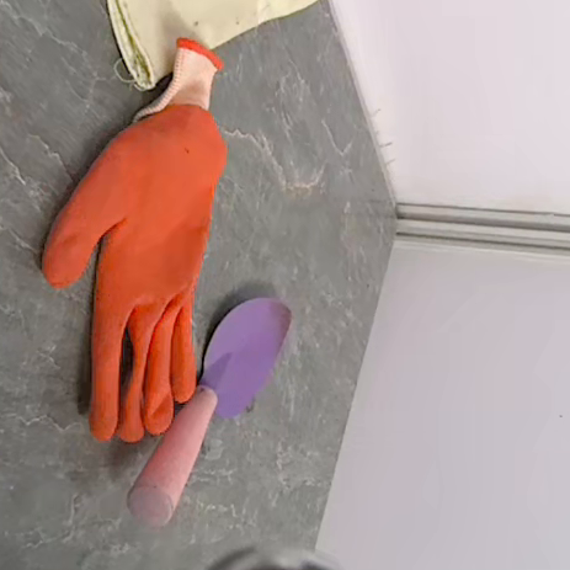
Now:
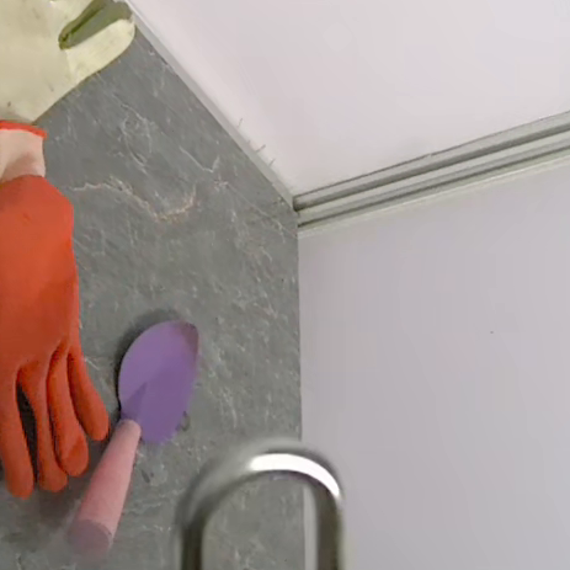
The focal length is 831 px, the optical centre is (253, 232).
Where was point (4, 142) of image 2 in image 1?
[186, 63]
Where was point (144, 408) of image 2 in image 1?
[224, 379]
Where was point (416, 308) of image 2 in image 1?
[491, 363]
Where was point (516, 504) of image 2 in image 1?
out of view
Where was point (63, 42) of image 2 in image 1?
out of view
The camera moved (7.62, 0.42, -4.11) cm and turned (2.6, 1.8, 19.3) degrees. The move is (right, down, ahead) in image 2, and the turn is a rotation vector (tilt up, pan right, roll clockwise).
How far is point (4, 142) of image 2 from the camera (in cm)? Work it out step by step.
Match in image 1: (186, 63)
Lens distortion: small, but non-square pixels can throw off triangulation
Estimated depth: about 49.7 cm
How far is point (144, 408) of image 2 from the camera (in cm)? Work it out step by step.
Match in image 1: (224, 379)
Lens distortion: small, but non-square pixels can throw off triangulation
Estimated depth: about 59.0 cm
